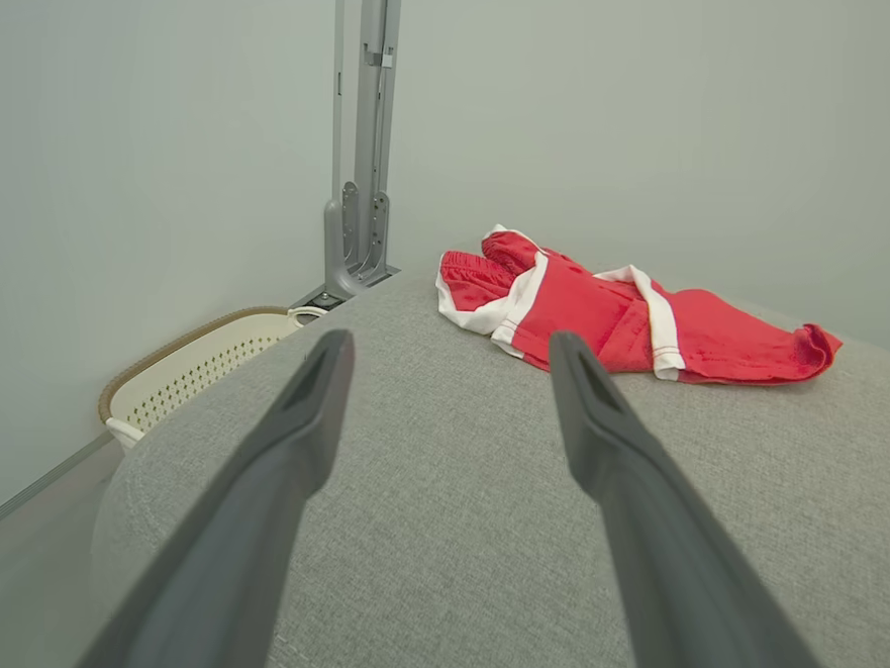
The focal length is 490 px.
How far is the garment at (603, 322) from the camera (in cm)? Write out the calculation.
Actual size ≈ 25.9 cm
Opposite edges: (437, 272), (795, 380)
Apparent size = sqrt((795 - 437)^2 + (380 - 272)^2) = 374 px
Depth = focal length * actual size / apparent size = 490 * 25.9 / 374 = 33.9 cm
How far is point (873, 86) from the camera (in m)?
0.573
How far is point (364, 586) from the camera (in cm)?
19.0
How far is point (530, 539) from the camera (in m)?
0.219
